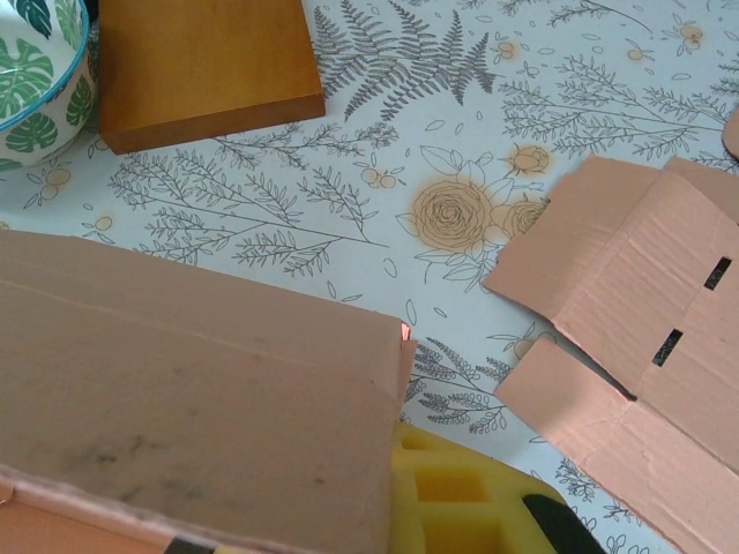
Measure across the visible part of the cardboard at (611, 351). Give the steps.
Physical size ≈ 15.6 cm
Edge pixels: (611, 161), (611, 493)
Size in pixels = 493 − 161 = 332 px
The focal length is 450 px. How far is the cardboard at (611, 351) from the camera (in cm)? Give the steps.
Depth = focal length × physical size ÷ size in pixels = 450 × 15.6 ÷ 332 = 21.1 cm
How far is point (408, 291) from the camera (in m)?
0.218
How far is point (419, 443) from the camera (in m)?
0.082
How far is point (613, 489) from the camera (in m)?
0.183
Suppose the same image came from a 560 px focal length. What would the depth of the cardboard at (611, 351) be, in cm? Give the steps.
Depth = focal length × physical size ÷ size in pixels = 560 × 15.6 ÷ 332 = 26.3 cm
